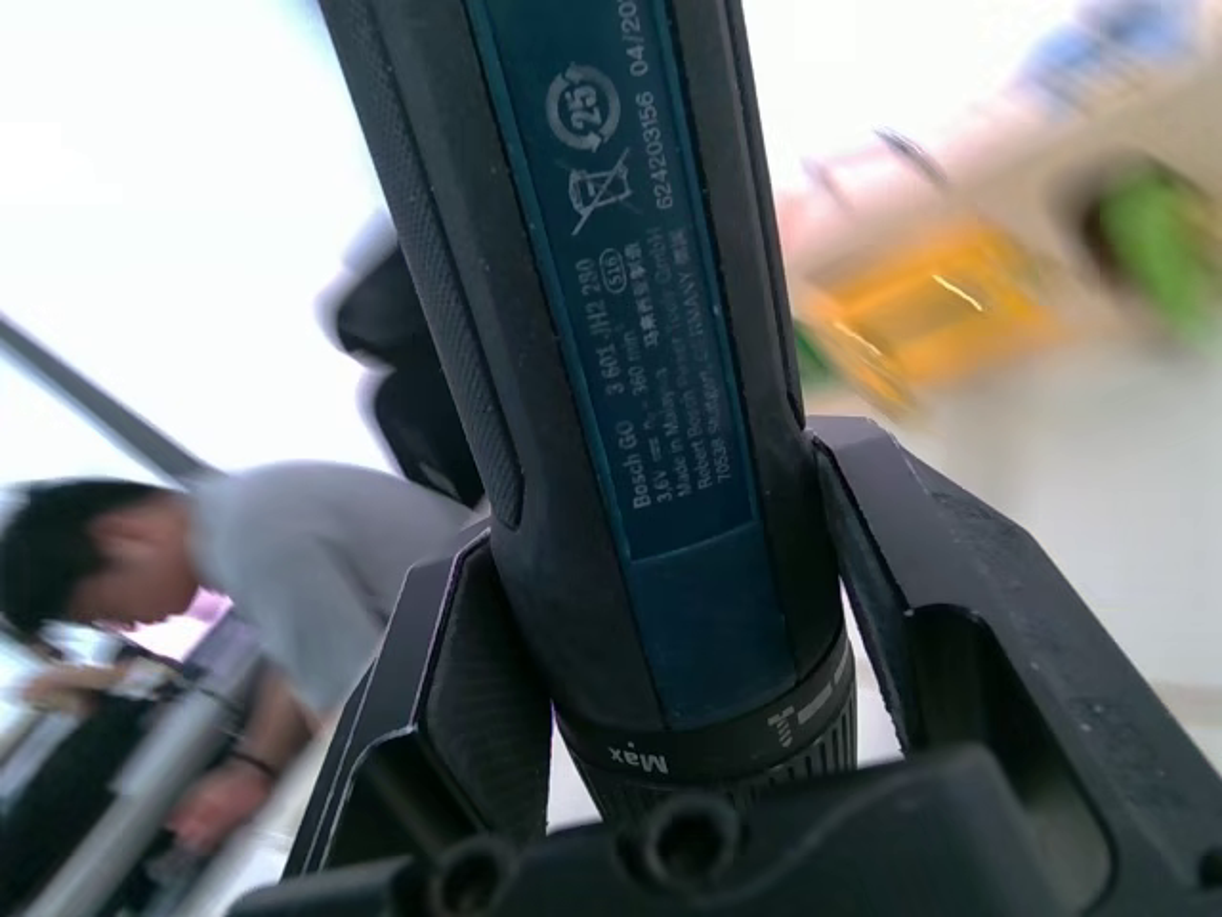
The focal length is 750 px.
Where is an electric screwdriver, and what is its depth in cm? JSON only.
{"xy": [566, 148], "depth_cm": 5.7}
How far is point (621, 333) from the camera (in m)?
0.061
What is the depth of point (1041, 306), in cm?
34.1
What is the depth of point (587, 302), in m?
0.060
